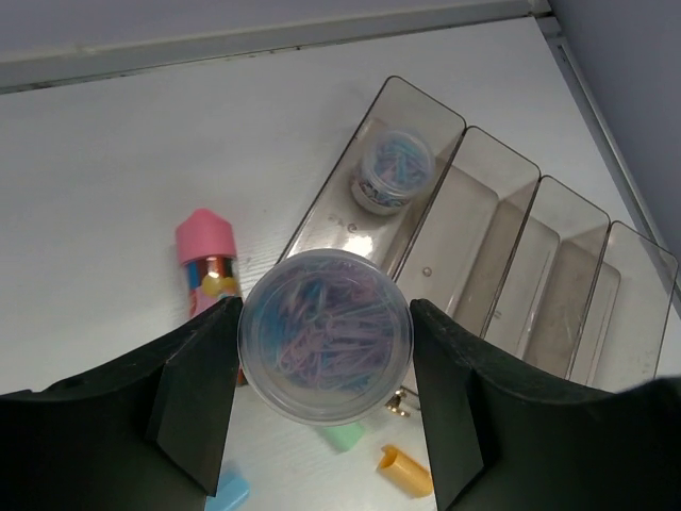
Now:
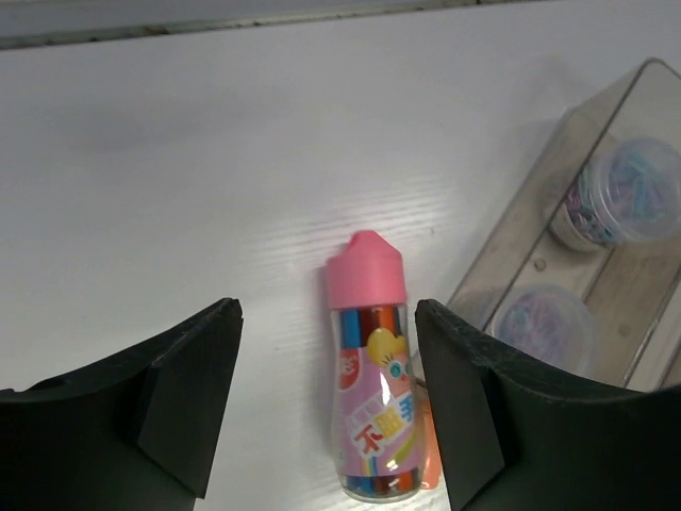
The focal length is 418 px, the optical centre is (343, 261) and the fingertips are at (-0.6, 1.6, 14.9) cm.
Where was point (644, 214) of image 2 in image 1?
[407, 178]
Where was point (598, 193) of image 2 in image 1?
[366, 167]
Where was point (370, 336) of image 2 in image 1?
[204, 278]
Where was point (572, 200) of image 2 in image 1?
[358, 176]
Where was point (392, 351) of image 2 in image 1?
[221, 287]
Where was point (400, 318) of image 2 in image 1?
[233, 266]
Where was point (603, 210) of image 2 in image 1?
[374, 179]
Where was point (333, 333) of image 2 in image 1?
[183, 282]
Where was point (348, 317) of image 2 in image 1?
[191, 268]
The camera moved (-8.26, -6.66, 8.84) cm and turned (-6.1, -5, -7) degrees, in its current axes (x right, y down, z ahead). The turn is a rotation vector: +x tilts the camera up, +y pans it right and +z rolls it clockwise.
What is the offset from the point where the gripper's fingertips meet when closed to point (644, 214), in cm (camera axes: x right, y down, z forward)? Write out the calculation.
Same point in image 1: (407, 178)
Lens distortion: small
Without the rotation = (407, 178) rotated by (6.1, 5, 7) degrees = (460, 140)
Disparity in x = 460 - 644 = -184 px
Pixels from centre = 460 - 343 = 117 px
Depth = (focal length * move right - pixels from centre * move ahead) / disparity = (418 * (-8.26) - 117 * 8.84) / (-184) = (-3452.68 - 1034.28) / (-184) = -4486.96 / (-184) = 24.4 cm
Right of the camera: about 17.9 cm
Down from the camera: about -2.8 cm
Offset = (right, down, depth) - fingertips = (17.9, -2.8, 24.4) - (-0.6, 1.6, 14.9) = (18.5, -4.4, 9.5) cm
If I closed now, would that point be between the fingertips? no
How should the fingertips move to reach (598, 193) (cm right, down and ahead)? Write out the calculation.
Same point in image 1: (366, 167)
Lens distortion: small
Without the rotation = (366, 167) rotated by (6.1, 5, 7) degrees = (419, 124)
Disparity in x = 419 - 598 = -179 px
Pixels from centre = 419 - 343 = 76 px
Depth = (focal length * move right - pixels from centre * move ahead) / disparity = (418 * (-8.26) - 76 * 8.84) / (-179) = (-3452.68 - 671.84) / (-179) = -4124.52 / (-179) = 23.0 cm
Right of the camera: about 14.2 cm
Down from the camera: about -3.8 cm
Offset = (right, down, depth) - fingertips = (14.2, -3.8, 23.0) - (-0.6, 1.6, 14.9) = (14.8, -5.4, 8.1) cm
If I closed now, would that point be between the fingertips? no
